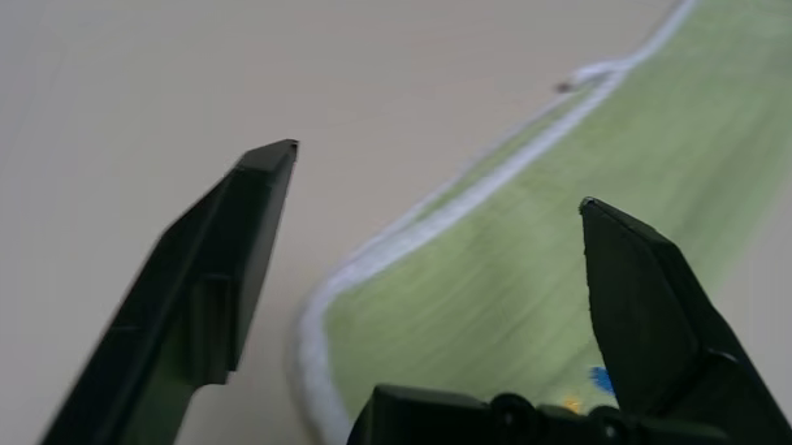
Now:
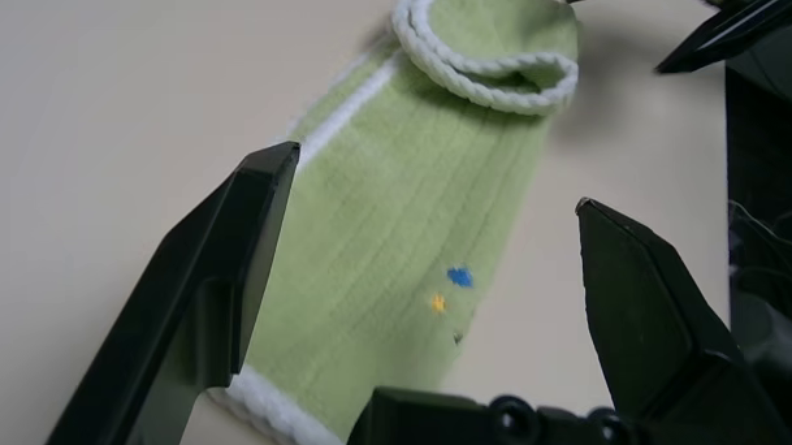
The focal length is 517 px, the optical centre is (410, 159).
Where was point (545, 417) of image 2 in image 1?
on the gripper
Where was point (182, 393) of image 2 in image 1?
on the gripper
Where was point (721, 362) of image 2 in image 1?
on the gripper
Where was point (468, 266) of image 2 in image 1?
hidden
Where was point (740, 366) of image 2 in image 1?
on the gripper
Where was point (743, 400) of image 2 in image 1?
on the gripper
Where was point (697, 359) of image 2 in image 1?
on the gripper
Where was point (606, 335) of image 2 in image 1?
on the gripper
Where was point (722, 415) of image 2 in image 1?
on the gripper
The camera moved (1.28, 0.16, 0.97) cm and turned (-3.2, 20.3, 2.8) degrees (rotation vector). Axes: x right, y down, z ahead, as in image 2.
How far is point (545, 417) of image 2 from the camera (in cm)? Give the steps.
Match in image 1: it moves with the camera, so can't triangulate
Depth ≈ 6.1 cm
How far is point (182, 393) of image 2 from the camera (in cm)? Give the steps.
Match in image 1: it moves with the camera, so can't triangulate
Depth ≈ 7.4 cm
